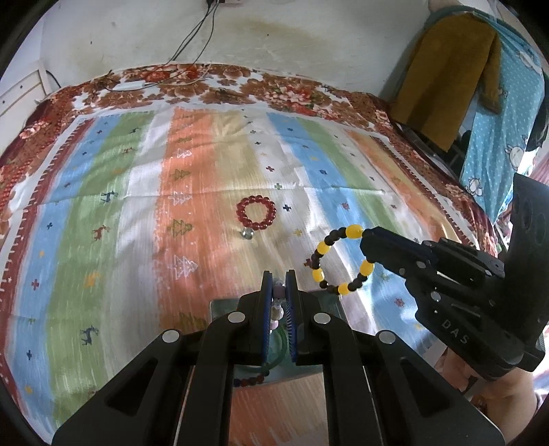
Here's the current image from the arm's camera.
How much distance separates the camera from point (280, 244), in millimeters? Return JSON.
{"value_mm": 339}

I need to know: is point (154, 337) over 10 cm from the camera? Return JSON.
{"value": true}

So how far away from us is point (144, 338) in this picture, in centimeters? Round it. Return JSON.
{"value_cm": 18}

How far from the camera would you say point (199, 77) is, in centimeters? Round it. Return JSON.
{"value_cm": 70}

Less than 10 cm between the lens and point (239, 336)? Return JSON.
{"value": true}

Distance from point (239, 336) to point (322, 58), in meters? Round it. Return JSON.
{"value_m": 1.26}

